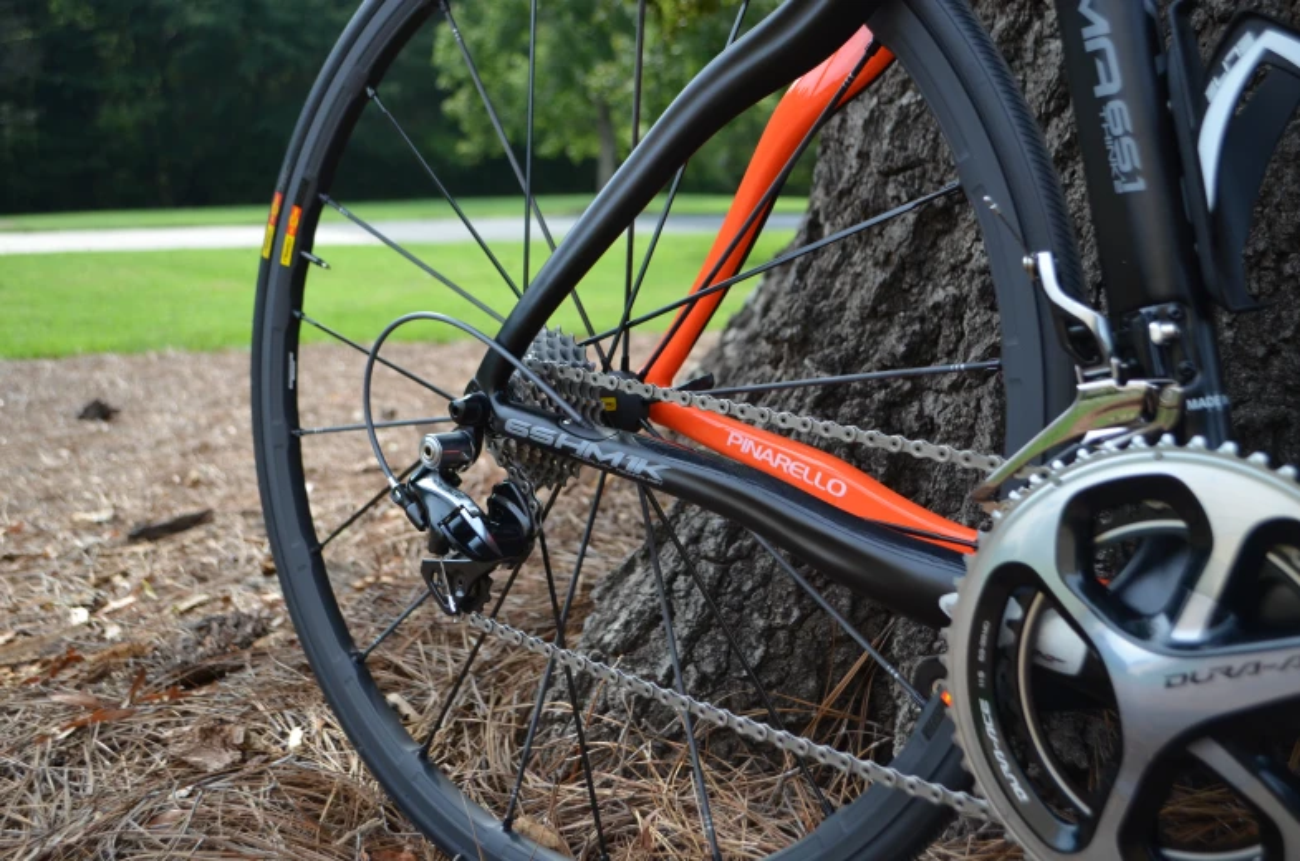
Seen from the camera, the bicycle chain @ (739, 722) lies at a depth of 89 cm.
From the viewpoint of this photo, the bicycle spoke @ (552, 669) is 105 cm away.
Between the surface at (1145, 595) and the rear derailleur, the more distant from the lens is the rear derailleur.
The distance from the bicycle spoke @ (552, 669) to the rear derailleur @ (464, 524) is 13 cm.
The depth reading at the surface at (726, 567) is 116 cm.
